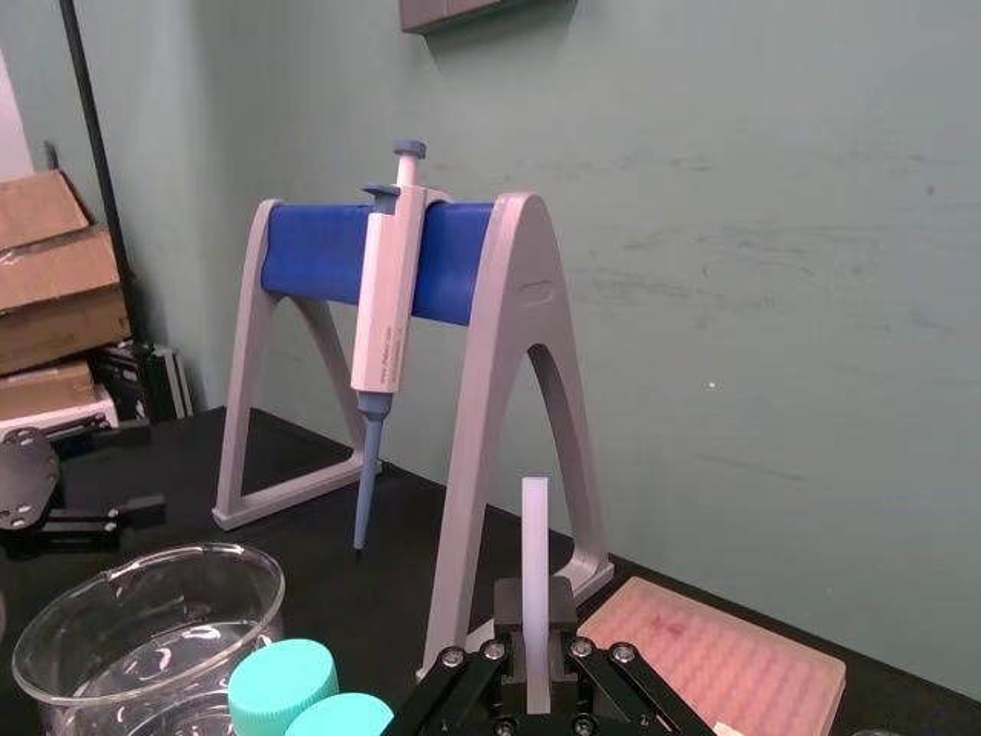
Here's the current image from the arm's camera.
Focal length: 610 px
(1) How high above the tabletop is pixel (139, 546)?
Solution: 0.0 inches
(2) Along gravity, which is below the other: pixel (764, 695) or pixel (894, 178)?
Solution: Pixel (764, 695)
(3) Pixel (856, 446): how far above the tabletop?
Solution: 0.8 inches
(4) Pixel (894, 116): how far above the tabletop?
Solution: 12.6 inches
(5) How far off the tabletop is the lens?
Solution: 10.8 inches
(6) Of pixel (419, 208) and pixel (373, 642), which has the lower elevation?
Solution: Pixel (373, 642)
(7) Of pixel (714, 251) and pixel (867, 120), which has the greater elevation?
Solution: Pixel (867, 120)
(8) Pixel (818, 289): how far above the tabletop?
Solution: 6.7 inches
